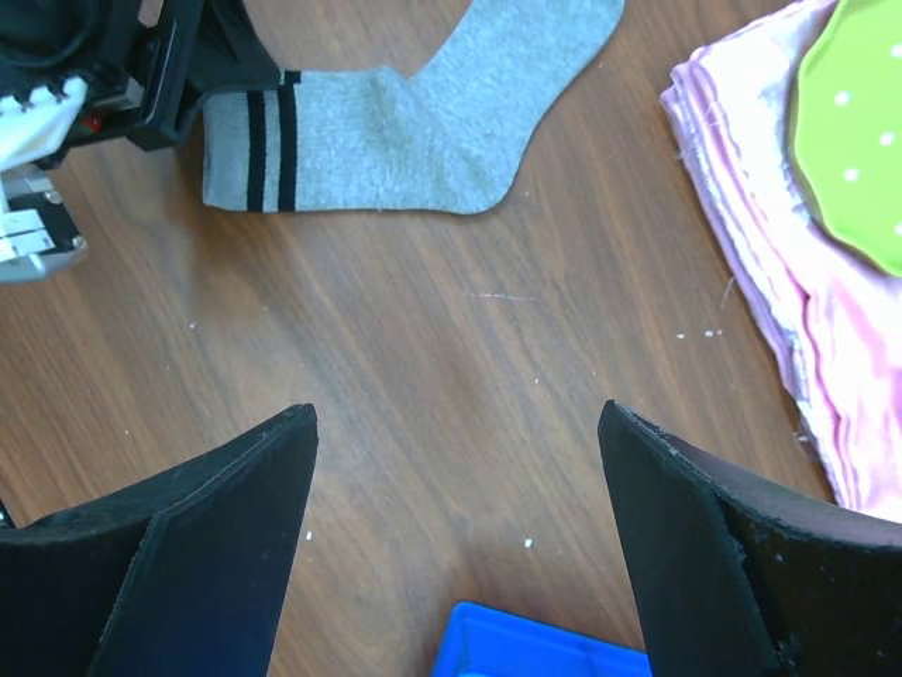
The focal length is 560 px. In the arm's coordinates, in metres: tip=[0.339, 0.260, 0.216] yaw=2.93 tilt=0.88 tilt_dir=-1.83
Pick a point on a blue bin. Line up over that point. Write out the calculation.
Blue bin: pixel (486, 642)
Where the gripper would land: (442, 375)
Gap right in the image ≈ 0.024 m
Gap up in the image ≈ -0.154 m
Image right, in the arm's axes = (cos(yaw), sin(yaw)) = (cos(2.93), sin(2.93)) = (-0.978, 0.210)
Image up, in the arm's axes = (-sin(yaw), cos(yaw)) = (-0.210, -0.978)
Move = gap right · image right + gap up · image up = 0.024 · (-0.978, 0.210) + (-0.154) · (-0.210, -0.978) = (0.009, 0.156) m
New position = tip + move = (0.339, 0.260) + (0.009, 0.156) = (0.348, 0.416) m
Distance to move = √(0.009² + 0.156²) = 0.156 m
Already lined up (within 0.02 m)? 0.156 ≥ 0.02, so no
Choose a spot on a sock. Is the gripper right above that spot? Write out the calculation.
Sock: pixel (361, 140)
Where the gripper would land: (442, 375)
Gap right in the image ≈ -0.050 m
Gap up in the image ≈ 0.146 m
Image right, in the arm's axes = (cos(yaw), sin(yaw)) = (cos(2.93), sin(2.93)) = (-0.978, 0.210)
Image up, in the arm's axes = (-sin(yaw), cos(yaw)) = (-0.210, -0.978)
Move = gap right · image right + gap up · image up = -0.050 · (-0.978, 0.210) + 0.146 · (-0.210, -0.978) = (0.018, -0.153) m
New position = tip + move = (0.339, 0.260) + (0.018, -0.153) = (0.357, 0.107) m
Distance to move = √(0.018² + (-0.153)²) = 0.154 m
Lined up (within 0.02 m)? 0.154 ≥ 0.02, so no
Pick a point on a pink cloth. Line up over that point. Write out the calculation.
Pink cloth: pixel (825, 309)
Where the gripper would land: (442, 375)
Gap right in the image ≈ 0.228 m
Gap up in the image ≈ 0.040 m
Image right, in the arm's axes = (cos(yaw), sin(yaw)) = (cos(2.93), sin(2.93)) = (-0.978, 0.210)
Image up, in the arm's axes = (-sin(yaw), cos(yaw)) = (-0.210, -0.978)
Move = gap right · image right + gap up · image up = 0.228 · (-0.978, 0.210) + 0.040 · (-0.210, -0.978) = (-0.231, 0.009) m
New position = tip + move = (0.339, 0.260) + (-0.231, 0.009) = (0.108, 0.269) m
Distance to move = √((-0.231)² + 0.009²) = 0.231 m
Already lined up (within 0.02 m)? 0.231 ≥ 0.02, so no
